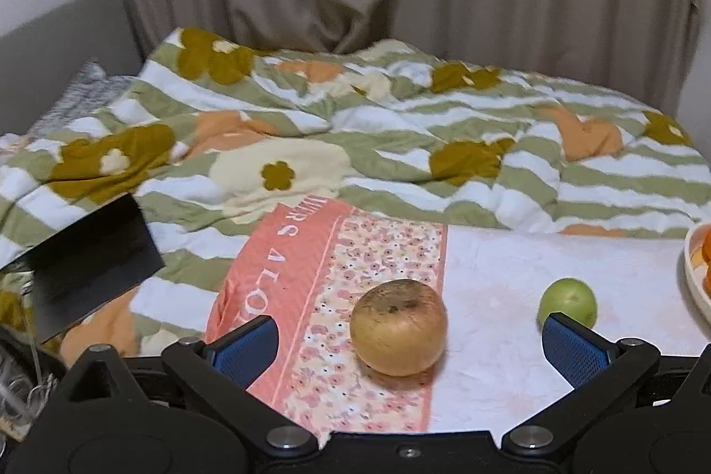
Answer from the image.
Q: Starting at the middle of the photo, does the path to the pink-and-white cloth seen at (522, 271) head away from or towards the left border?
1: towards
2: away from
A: 2
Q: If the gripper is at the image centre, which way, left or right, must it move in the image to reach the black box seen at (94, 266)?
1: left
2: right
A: 1
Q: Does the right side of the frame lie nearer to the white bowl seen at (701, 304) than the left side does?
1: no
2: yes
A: 2
